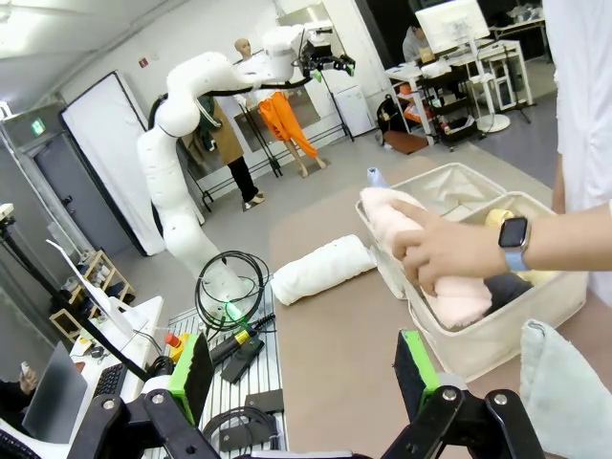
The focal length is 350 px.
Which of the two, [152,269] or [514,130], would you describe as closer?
[514,130]

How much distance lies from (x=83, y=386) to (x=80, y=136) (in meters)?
3.693

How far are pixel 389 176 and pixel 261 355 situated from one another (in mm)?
688

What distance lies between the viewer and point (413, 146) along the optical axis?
328.1 centimetres

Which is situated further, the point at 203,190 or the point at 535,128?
the point at 203,190

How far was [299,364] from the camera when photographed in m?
0.656

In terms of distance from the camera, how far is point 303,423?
1.780ft

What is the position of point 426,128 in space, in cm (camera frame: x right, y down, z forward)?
(116.8, -104.7, 312.7)

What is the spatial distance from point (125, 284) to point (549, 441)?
3656 mm

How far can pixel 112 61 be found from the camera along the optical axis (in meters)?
3.615

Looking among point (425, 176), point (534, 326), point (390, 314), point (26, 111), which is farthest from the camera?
point (26, 111)

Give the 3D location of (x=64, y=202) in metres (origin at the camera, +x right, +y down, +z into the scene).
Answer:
(-3.198, -0.455, 3.806)

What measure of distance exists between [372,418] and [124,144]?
13.695 feet

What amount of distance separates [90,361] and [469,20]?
3680 millimetres

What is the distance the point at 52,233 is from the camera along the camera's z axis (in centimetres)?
314.8

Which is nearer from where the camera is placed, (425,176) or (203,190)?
(425,176)

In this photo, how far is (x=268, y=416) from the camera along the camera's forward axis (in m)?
0.730

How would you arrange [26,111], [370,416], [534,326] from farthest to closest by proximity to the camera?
1. [26,111]
2. [370,416]
3. [534,326]

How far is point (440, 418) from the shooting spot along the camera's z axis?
81 mm

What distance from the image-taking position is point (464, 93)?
286.0 centimetres

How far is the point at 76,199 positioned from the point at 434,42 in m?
4.540

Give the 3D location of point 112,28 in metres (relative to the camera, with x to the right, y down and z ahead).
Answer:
(-2.284, -2.453, 3.110)

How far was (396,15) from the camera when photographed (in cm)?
359.5
